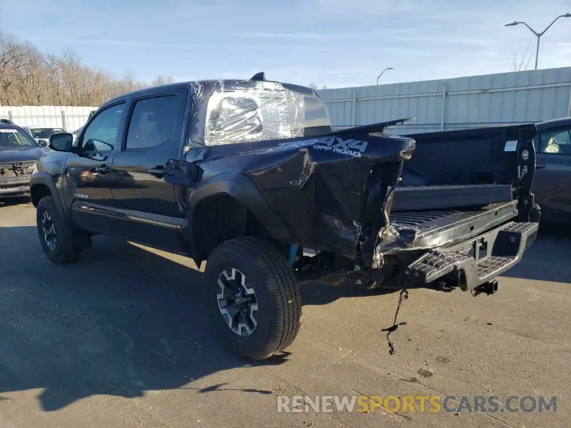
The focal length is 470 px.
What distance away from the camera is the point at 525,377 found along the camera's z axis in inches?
124

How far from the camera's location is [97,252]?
661 cm

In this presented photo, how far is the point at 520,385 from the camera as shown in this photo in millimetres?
3052

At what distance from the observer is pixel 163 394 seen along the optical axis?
3.10 meters

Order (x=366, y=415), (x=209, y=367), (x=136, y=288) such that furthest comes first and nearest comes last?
(x=136, y=288) → (x=209, y=367) → (x=366, y=415)

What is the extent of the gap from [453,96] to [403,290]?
12.9m

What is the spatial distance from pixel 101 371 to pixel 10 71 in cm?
5850

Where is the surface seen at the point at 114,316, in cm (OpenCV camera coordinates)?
(-157, 95, 435)

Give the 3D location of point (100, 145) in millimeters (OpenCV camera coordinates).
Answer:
(-1977, -729, 5023)

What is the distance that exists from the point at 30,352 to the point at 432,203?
3.38m

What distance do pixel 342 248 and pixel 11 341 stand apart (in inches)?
115

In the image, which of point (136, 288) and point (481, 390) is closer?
point (481, 390)

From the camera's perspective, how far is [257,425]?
9.00ft

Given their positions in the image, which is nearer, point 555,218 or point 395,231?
point 395,231

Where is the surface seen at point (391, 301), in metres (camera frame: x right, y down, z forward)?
(1.04, 0.85, 4.62)

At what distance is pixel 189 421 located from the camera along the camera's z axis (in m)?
2.80

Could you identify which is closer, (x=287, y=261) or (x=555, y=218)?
(x=287, y=261)

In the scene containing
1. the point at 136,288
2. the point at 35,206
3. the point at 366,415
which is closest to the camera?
the point at 366,415

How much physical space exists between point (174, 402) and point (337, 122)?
16.2 m

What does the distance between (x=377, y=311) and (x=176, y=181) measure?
2.16m

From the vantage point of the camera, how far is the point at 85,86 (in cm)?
5215

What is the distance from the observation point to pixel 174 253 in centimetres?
418

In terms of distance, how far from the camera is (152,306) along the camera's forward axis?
181 inches
